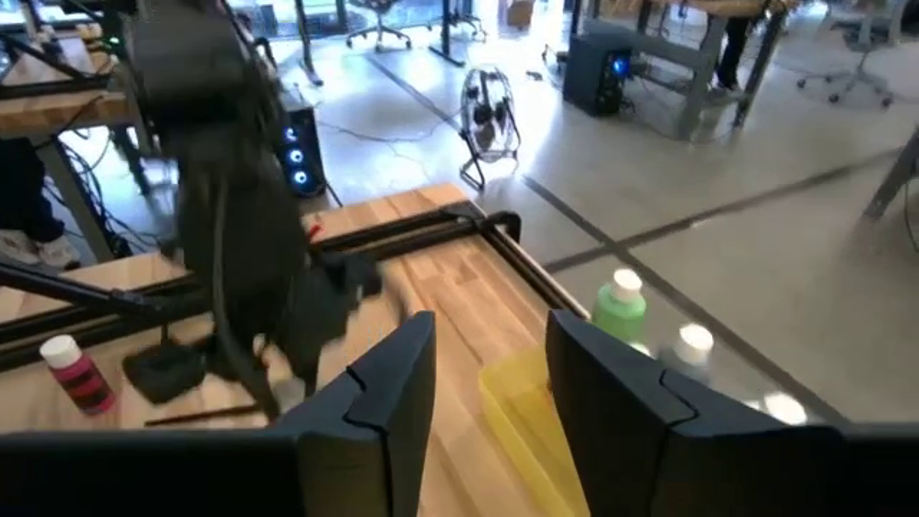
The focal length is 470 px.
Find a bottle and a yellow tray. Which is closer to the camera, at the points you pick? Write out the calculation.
Bottle: pixel (618, 315), depth ≈ 46.6 cm
Yellow tray: pixel (519, 407), depth ≈ 53.5 cm
Comparison: 46.6 < 53.5
Answer: bottle
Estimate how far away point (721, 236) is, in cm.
229.6
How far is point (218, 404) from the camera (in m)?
0.53
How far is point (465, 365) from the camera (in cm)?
58.1
